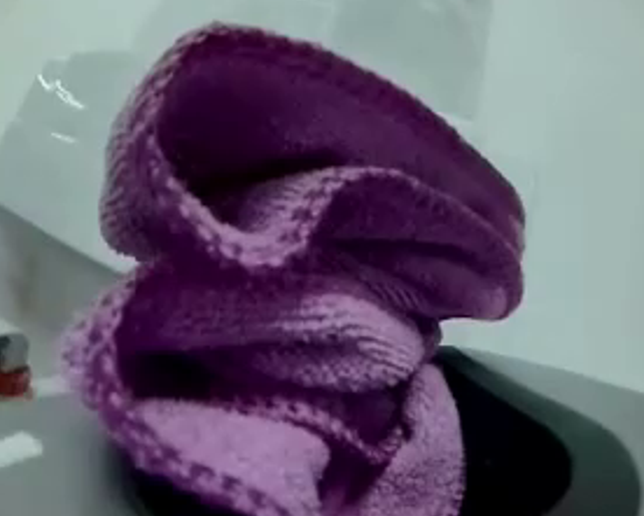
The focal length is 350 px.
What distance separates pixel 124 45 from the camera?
17.22 inches

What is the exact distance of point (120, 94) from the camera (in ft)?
1.439

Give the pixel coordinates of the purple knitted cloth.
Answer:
[295, 288]

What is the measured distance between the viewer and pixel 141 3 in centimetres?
44.9

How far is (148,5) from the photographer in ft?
1.455

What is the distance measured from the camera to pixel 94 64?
1.464 ft
